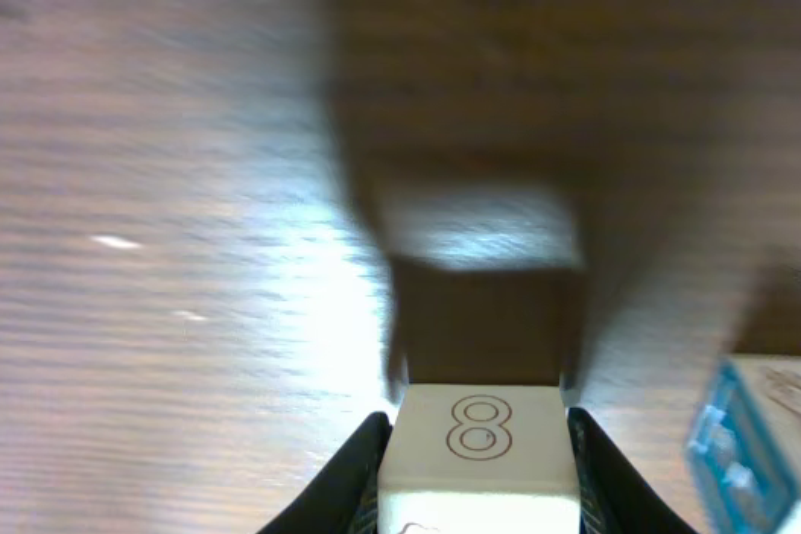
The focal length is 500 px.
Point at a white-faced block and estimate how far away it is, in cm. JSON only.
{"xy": [479, 479], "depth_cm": 7.1}
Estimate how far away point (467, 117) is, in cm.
7.0
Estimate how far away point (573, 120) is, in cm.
7.0
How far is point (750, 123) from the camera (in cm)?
6.9
